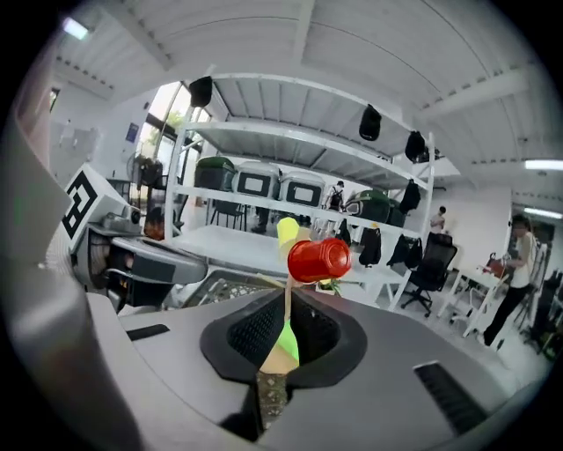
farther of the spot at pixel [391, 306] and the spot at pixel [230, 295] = spot at pixel [391, 306]
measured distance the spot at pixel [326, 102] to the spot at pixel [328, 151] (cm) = 43
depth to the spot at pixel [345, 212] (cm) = 109
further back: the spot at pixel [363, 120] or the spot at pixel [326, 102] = spot at pixel [326, 102]
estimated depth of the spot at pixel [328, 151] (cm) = 79
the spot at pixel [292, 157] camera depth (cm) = 112
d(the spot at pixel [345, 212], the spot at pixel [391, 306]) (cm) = 102
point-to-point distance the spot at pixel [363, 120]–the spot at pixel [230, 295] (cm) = 120
